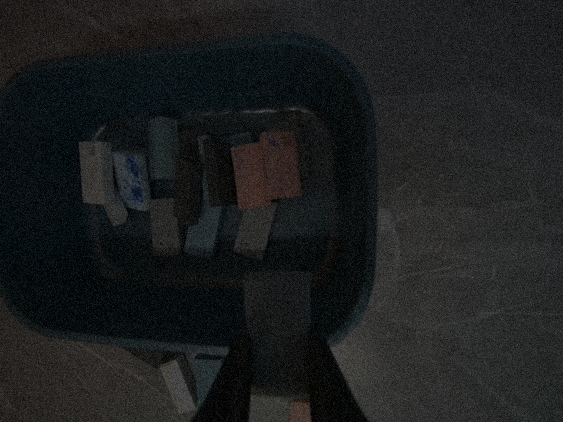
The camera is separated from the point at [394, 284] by 184 mm.
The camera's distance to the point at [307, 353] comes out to 89 mm.
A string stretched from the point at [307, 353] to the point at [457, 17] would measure 230 mm.
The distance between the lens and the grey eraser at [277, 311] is 88 mm.
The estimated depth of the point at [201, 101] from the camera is 182 mm.
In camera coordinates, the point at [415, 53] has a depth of 174 mm.
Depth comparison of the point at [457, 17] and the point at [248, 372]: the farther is the point at [457, 17].
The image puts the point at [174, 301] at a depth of 184 mm.
